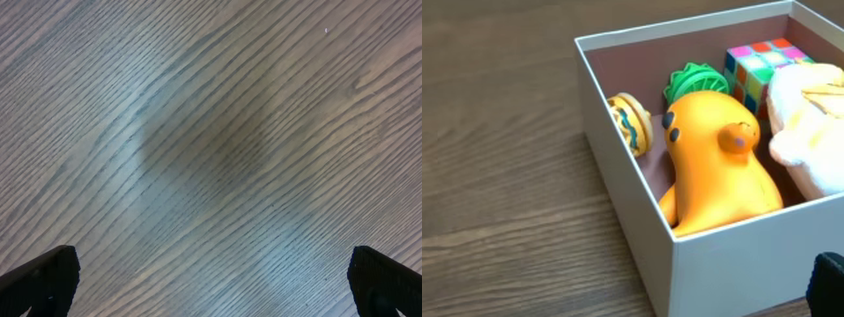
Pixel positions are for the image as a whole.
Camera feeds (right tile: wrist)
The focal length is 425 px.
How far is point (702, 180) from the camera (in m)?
0.247
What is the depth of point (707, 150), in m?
0.260
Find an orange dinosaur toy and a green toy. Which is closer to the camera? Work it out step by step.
Orange dinosaur toy: pixel (716, 163), depth ≈ 24.8 cm
Green toy: pixel (694, 83), depth ≈ 33.9 cm
Compare the depths: 24.8 < 33.9
Answer: orange dinosaur toy
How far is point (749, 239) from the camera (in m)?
0.186
